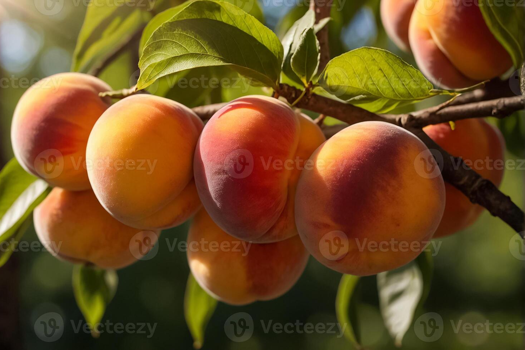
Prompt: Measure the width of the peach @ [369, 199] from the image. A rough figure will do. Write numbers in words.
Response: seven centimetres

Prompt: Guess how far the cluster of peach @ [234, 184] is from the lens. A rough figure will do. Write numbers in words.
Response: twenty-eight centimetres

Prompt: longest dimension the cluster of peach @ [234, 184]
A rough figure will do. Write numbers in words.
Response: twenty-two centimetres

